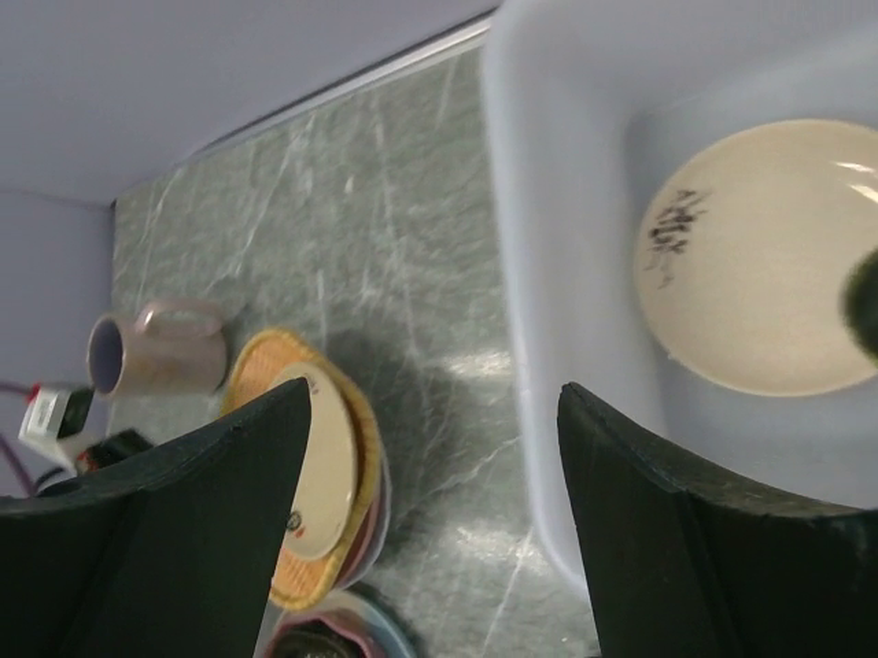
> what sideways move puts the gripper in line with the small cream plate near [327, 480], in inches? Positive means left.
+3.5
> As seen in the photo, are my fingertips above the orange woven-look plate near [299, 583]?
yes
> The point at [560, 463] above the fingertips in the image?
no
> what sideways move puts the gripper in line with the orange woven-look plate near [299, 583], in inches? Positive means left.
+4.5
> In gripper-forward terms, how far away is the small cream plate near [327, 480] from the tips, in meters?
0.092
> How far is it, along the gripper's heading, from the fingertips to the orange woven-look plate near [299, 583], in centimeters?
3.3
